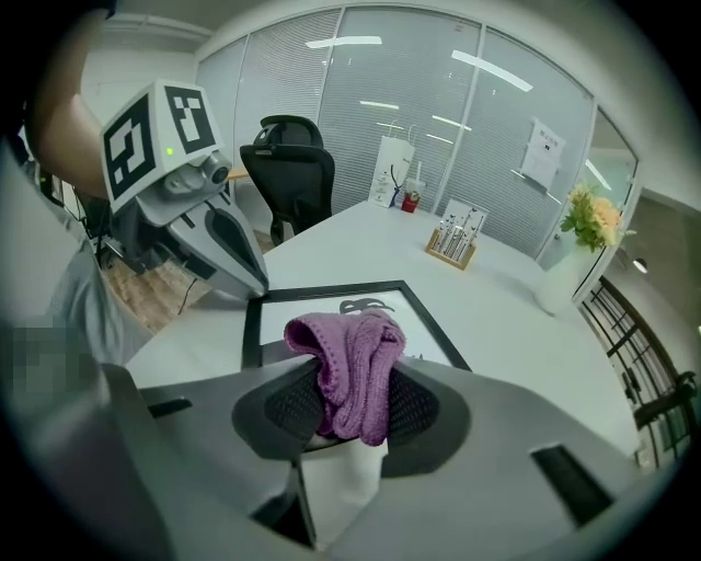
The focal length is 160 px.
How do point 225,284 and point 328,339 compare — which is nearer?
point 328,339

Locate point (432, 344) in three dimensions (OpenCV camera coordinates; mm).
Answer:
(87, 76, 165)

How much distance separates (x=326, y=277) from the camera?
23.4 centimetres

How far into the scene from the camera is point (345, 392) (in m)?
0.076

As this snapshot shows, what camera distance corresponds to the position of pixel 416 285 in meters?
0.261

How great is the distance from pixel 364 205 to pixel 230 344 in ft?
2.111

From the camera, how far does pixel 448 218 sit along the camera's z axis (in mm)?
340

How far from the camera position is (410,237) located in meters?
0.443

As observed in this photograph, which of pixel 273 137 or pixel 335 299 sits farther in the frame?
pixel 273 137

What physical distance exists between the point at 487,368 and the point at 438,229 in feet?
0.986

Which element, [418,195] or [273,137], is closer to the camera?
[273,137]

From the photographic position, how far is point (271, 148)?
48.6 cm

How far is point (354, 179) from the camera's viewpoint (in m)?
1.304

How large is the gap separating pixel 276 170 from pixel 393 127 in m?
1.010

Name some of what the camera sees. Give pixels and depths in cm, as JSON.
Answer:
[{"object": "crumpled purple knitted cloth", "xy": [348, 368], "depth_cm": 8.3}]

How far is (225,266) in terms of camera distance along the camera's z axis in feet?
0.391

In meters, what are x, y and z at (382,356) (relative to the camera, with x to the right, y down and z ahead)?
(0.017, 0.045, 0.085)

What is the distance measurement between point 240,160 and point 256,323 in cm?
224.3
